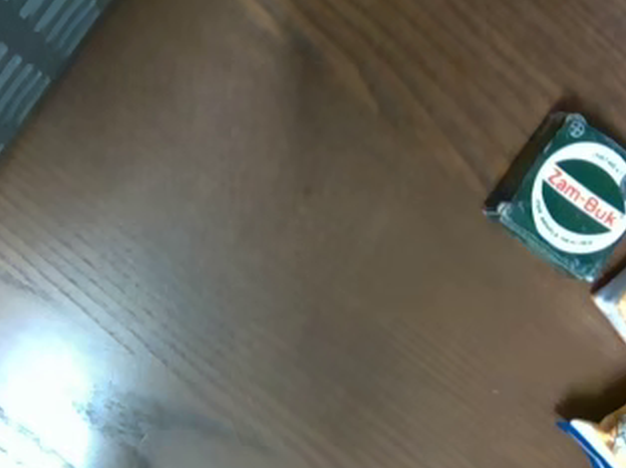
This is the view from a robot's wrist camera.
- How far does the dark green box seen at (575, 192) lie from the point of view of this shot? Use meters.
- 0.327 meters
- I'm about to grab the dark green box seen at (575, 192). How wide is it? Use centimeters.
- 6.5 centimeters
